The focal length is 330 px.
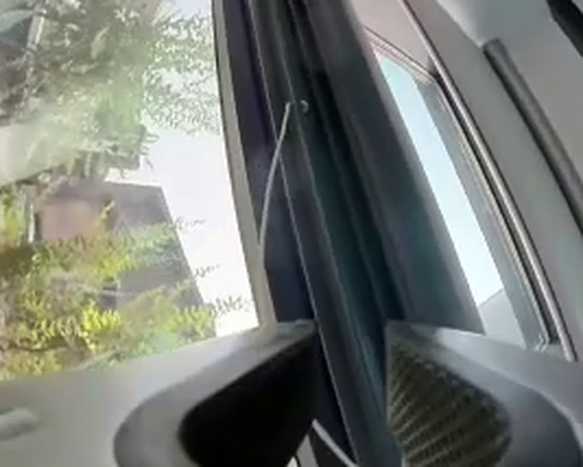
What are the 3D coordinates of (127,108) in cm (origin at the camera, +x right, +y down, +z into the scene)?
(-14.5, -10.3, 26.5)

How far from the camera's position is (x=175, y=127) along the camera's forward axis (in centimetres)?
27.2

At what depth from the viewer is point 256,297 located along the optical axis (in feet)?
0.796

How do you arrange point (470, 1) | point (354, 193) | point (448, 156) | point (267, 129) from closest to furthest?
point (354, 193) < point (267, 129) < point (470, 1) < point (448, 156)

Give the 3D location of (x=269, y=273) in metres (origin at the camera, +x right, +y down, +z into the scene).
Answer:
(-0.013, 0.024, 0.205)

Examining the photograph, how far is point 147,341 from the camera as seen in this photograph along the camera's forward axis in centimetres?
22.4

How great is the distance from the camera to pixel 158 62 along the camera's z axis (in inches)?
11.16

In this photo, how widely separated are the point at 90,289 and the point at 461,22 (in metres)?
0.818

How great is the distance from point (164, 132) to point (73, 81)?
10.2cm

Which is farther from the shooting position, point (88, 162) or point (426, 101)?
point (426, 101)

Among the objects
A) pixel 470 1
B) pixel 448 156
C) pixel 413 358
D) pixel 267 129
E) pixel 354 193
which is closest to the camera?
pixel 413 358

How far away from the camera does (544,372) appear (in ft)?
0.215

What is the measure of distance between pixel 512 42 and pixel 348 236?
85.5 cm

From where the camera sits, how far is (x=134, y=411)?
68 mm

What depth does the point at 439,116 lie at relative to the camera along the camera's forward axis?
0.766 m

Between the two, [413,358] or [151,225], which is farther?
[151,225]

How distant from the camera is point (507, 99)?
635 millimetres

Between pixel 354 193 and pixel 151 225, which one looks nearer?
pixel 354 193

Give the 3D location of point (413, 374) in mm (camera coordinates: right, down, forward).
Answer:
(34, 42, 92)

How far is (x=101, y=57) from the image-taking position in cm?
26.9

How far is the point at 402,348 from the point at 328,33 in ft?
0.730

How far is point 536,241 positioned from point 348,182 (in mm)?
156

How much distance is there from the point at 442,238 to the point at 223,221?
16.1 centimetres
